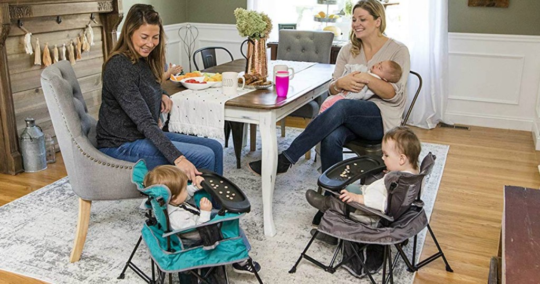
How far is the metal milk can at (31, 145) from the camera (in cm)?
361.7
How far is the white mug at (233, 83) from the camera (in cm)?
276.4
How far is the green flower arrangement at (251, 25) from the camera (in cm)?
314.8
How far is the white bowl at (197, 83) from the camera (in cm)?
285.7
